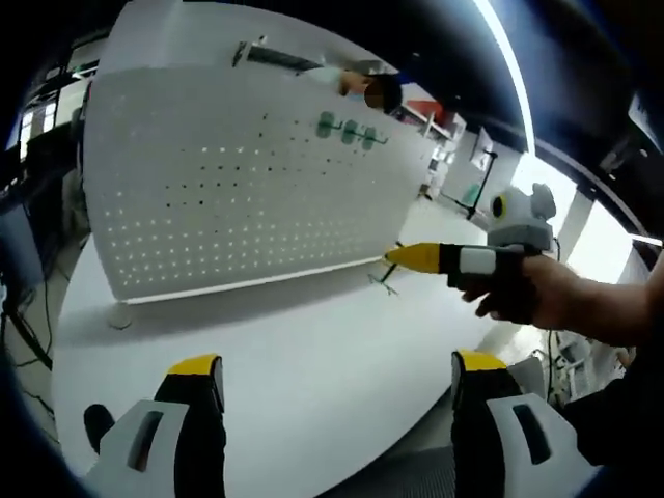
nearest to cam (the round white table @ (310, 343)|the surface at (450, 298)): The round white table @ (310, 343)
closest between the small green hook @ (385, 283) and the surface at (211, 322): The surface at (211, 322)
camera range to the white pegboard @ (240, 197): 12 inches
